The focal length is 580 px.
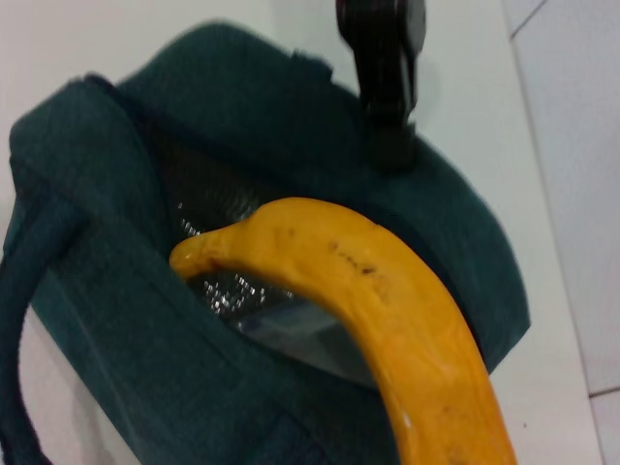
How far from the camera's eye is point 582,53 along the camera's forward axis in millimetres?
499

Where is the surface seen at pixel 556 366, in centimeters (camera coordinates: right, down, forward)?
(19.5, 10.8, 48.2)

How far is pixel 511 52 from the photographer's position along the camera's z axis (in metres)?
0.58

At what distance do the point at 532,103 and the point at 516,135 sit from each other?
33 millimetres

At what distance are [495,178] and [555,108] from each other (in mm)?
78

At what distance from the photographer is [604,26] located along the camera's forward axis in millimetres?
479

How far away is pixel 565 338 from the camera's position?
1.570ft

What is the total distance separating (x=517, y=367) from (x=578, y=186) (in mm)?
157

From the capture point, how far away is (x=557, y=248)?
499 mm

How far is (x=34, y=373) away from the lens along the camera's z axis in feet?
1.11

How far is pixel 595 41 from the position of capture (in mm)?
487

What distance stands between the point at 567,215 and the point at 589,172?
3.9cm

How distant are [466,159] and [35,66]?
34.9cm

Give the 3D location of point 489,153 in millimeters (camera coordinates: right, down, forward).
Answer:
(157, -73, 534)

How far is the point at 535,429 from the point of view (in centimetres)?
46.0

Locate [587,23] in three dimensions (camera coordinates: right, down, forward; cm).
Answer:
(22.7, -17.7, 49.7)

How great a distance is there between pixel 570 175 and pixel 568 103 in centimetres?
6.5

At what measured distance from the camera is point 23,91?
390mm
